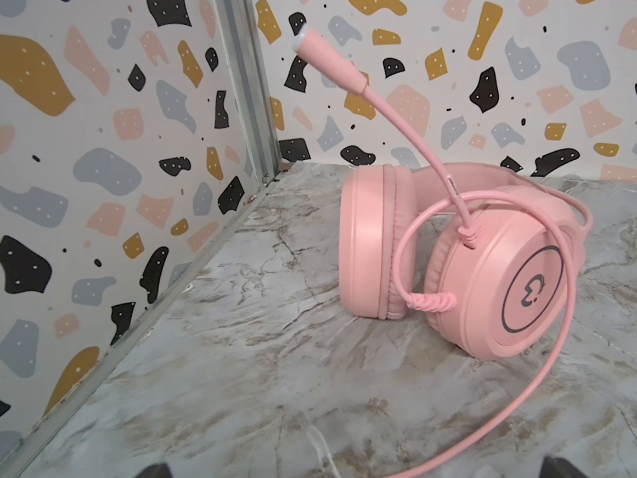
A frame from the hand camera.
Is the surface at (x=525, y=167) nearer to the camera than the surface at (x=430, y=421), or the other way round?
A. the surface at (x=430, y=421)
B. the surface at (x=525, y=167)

A

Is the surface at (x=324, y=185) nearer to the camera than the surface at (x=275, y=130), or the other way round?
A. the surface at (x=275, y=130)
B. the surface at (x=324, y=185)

B

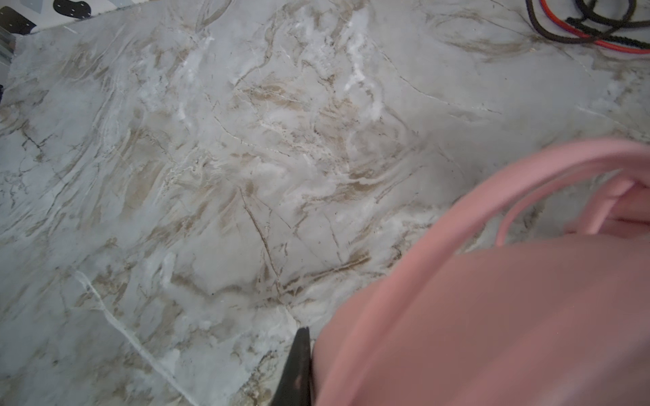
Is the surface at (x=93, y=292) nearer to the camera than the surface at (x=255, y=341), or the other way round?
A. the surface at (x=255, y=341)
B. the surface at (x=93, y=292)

A

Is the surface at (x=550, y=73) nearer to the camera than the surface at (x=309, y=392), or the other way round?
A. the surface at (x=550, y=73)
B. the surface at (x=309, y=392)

B

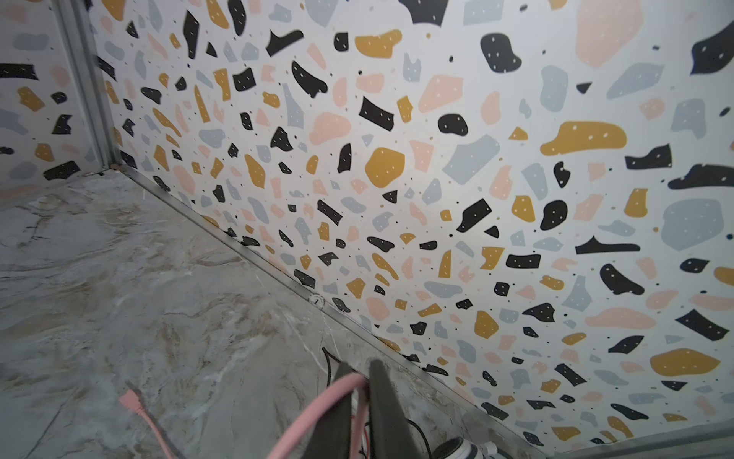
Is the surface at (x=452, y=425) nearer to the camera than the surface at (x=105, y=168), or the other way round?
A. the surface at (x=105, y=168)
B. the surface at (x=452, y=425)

B

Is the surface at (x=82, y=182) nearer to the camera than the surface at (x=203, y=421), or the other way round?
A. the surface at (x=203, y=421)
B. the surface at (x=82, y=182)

A

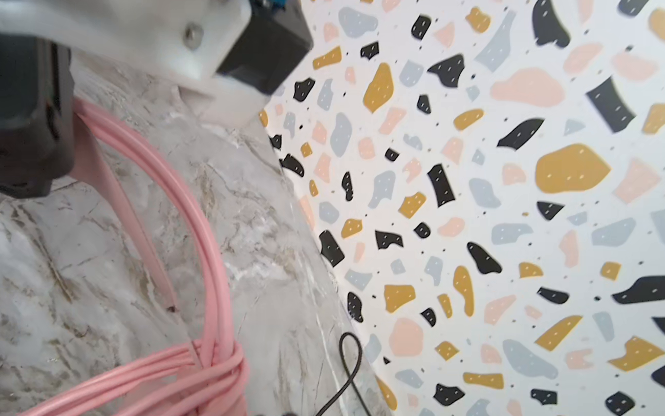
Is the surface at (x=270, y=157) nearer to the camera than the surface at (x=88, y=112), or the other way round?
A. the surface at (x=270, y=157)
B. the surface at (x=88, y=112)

B

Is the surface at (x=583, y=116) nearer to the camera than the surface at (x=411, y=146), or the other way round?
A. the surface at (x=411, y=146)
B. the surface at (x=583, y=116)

B

